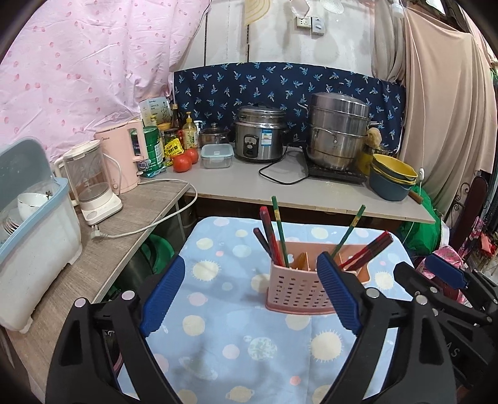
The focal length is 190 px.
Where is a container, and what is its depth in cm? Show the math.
Pixel: (215, 156)
Edge pixels: (201, 157), (233, 155)
Apparent span = √((233 - 201)² + (157 - 155)²) = 32 px
True span ≈ 14.3 cm
Distance from the camera = focal length × true span / apparent span = 190 × 14.3 / 32 = 84.9 cm
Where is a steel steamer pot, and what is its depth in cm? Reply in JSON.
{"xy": [338, 118], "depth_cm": 64.6}
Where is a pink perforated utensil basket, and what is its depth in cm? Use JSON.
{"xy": [294, 291], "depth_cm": 29.3}
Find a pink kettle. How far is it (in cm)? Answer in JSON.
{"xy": [115, 139], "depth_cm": 50.1}
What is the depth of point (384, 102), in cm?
79.1
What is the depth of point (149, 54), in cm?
66.9
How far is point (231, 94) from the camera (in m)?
1.005
